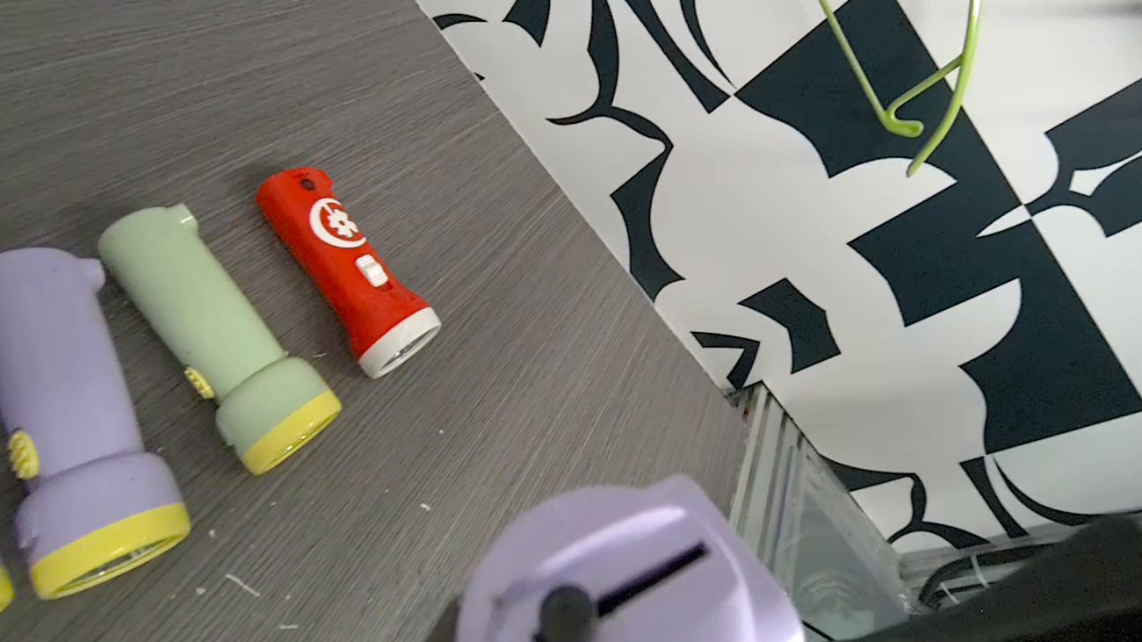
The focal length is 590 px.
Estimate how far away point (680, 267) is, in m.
0.630
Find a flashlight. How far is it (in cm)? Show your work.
Location: (275, 400)
Edge pixels: (122, 218), (302, 445)
Size in the image = √((302 - 122)² + (445 - 218)²) = 290 px
True size ≈ 12.3 cm
Distance = focal length × true size / size in the image = 590 × 12.3 / 290 = 25.0 cm
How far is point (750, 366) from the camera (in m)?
0.658
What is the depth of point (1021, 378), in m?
0.551
